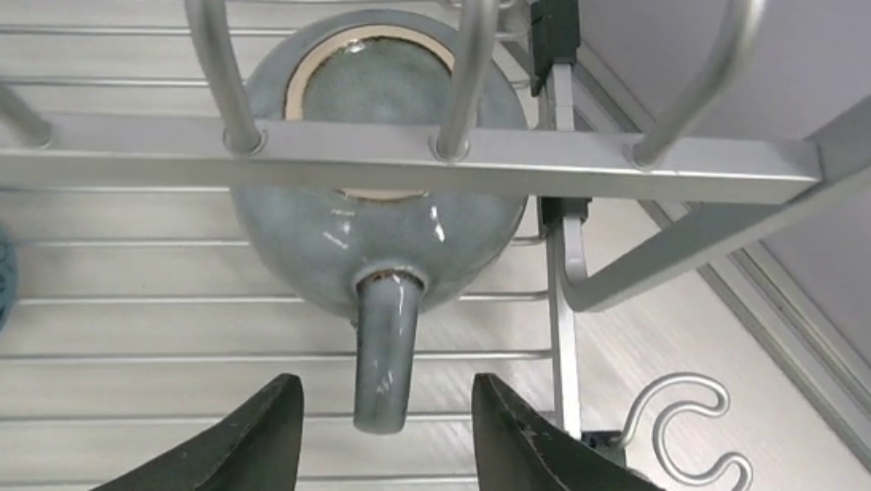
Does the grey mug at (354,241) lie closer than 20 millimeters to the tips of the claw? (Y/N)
N.

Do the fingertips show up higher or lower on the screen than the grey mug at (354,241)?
Lower.

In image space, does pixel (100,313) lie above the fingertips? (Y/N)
Y.

